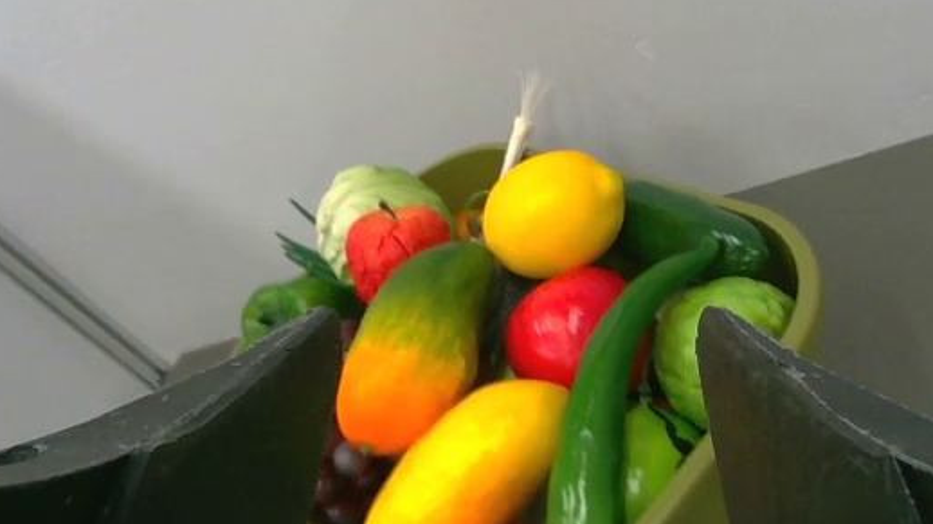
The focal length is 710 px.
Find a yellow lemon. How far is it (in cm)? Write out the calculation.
Pixel: (555, 211)
Edges: (503, 264), (603, 164)
Size in the image = sqrt((603 - 503)^2 + (264 - 164)^2) = 141 px
Real size ≈ 7.5 cm
Distance from the camera = focal length * real size / size in the image = 710 * 7.5 / 141 = 37.8 cm
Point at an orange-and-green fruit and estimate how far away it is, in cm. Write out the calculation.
Pixel: (411, 361)
Edges: (371, 453), (467, 241)
Size in the image = sqrt((467 - 371)^2 + (453 - 241)^2) = 233 px
Real size ≈ 11.9 cm
Distance from the camera = focal length * real size / size in the image = 710 * 11.9 / 233 = 36.3 cm
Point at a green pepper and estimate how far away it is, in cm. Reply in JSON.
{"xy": [586, 481], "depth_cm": 28.2}
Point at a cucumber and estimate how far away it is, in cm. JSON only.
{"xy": [667, 220], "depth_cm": 37.4}
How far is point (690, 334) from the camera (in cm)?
31.9
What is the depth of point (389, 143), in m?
0.67
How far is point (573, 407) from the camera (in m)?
0.30
